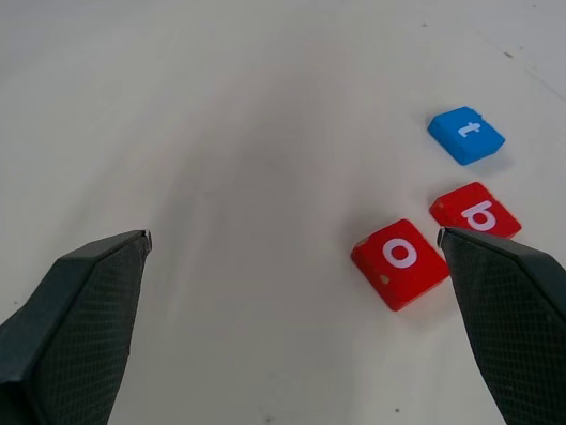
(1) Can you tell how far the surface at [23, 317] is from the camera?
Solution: About 63 mm.
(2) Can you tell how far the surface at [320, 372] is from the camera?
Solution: About 153 mm.
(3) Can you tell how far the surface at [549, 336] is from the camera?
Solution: About 65 mm.
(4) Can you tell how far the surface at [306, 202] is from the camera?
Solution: About 198 mm.
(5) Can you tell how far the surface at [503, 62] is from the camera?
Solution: About 293 mm.
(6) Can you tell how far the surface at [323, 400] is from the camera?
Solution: About 147 mm.
